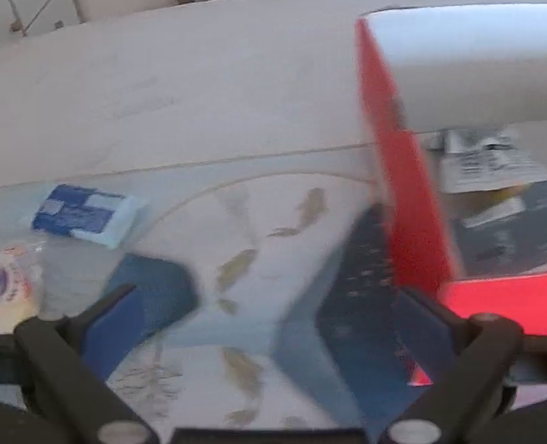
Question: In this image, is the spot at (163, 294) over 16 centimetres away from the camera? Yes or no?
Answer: Yes.

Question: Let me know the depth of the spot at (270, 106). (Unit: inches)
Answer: Roughly 16.7 inches from the viewpoint.

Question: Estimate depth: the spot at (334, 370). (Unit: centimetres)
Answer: About 26.6 centimetres.

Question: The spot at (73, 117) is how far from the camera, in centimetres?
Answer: Around 45.9 centimetres.

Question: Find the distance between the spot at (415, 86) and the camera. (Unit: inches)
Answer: Close to 13.3 inches.

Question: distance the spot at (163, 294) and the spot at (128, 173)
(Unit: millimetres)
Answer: It comes to 127 millimetres.

